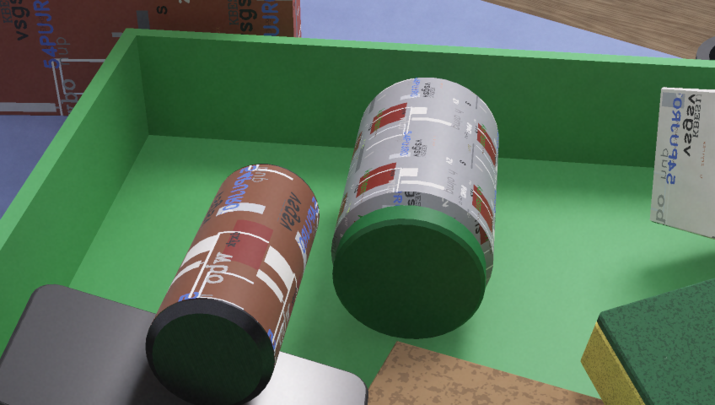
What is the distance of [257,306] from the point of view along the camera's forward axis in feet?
1.486

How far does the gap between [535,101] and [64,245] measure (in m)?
0.292

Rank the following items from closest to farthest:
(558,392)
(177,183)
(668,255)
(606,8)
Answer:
(558,392) < (668,255) < (177,183) < (606,8)

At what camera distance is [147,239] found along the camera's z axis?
64.7 centimetres

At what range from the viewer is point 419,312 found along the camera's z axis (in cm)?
55.8

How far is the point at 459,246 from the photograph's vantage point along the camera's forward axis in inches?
20.95

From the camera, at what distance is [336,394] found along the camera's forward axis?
498 millimetres

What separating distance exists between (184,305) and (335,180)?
0.263 m

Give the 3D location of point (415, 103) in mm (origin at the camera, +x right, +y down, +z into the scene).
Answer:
(31, -54, 611)

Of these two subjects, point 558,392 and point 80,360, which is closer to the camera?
point 80,360

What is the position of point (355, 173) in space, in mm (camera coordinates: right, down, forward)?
(-1, -15, 586)

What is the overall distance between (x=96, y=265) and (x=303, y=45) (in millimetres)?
182

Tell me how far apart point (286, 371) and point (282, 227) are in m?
0.064

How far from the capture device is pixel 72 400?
450 millimetres

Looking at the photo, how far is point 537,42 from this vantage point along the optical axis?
0.853 meters

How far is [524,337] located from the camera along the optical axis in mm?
577

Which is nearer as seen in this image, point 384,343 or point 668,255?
point 384,343
